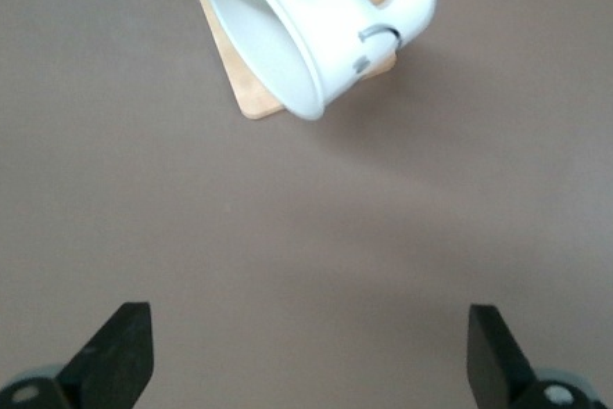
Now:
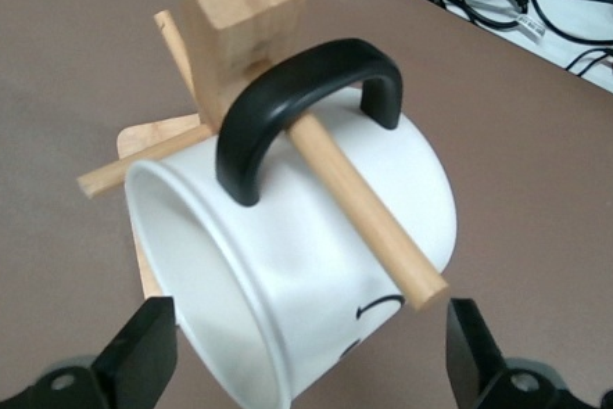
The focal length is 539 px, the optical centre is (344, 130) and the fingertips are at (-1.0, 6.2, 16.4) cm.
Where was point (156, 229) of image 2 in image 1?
[228, 11]
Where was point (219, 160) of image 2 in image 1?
out of view
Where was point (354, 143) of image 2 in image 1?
out of view
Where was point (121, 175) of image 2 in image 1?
out of view
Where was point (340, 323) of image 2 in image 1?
[349, 42]
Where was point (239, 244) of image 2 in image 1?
out of view
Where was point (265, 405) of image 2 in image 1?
[308, 104]
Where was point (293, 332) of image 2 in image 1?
[317, 48]
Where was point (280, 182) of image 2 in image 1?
out of view
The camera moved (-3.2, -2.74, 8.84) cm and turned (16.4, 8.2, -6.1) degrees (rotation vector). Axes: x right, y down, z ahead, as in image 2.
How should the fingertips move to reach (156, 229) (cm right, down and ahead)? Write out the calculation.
In image 1: (228, 11)
Lens distortion: small
With the camera's turn undone = (228, 11) rotated by (-16.4, -8.2, 6.1) degrees = (153, 150)
Disparity in y = 150 − 229 = -79 px
Pixels from centre = 150 − 130 = 20 px
Depth = (focal length × move down − pixels from centre × move ahead) ÷ disparity = (539 × (-2.74) − 20 × 8.84) ÷ (-79) = (-1476.86 − 176.8) ÷ (-79) = -1653.66 ÷ (-79) = 20.9 cm
Right of the camera = (x − centre x) × depth ÷ focal length = (156 − 344) × 20.9 ÷ 539 = -7.3 cm
Down from the camera = (y − centre y) × depth ÷ focal length = (229 − 130) × 20.9 ÷ 539 = 3.8 cm
Offset = (right, down, depth) − fingertips = (-7.3, 3.8, 20.9) − (-1.0, 6.2, 16.4) = (-6.3, -2.4, 4.5) cm
Between the fingers? no
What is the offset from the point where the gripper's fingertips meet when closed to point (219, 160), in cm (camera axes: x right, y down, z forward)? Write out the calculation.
In image 1: out of view, so can't triangulate
Estimated depth ≈ 14.6 cm
Right of the camera = (x − centre x) × depth ÷ focal length = (219 − 344) × 14.6 ÷ 539 = -3.4 cm
Down from the camera = (y − centre y) × depth ÷ focal length = (160 − 130) × 14.6 ÷ 539 = 0.8 cm
Offset = (right, down, depth) − fingertips = (-3.4, 0.8, 14.6) − (-1.0, 6.2, 16.4) = (-2.4, -5.4, -1.8) cm
Between the fingers? no
